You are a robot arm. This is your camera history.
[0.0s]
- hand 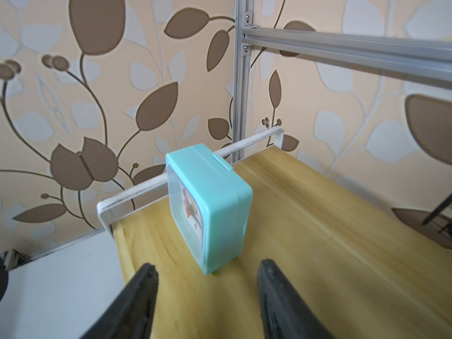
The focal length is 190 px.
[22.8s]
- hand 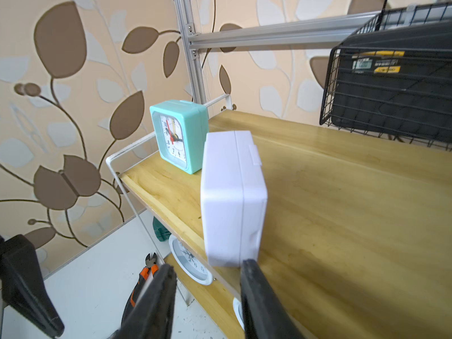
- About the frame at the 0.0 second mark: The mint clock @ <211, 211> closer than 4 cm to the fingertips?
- Yes.
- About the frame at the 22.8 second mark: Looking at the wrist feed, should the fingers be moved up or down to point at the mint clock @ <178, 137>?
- Up.
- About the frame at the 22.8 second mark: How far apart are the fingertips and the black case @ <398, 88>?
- 23.7 cm.
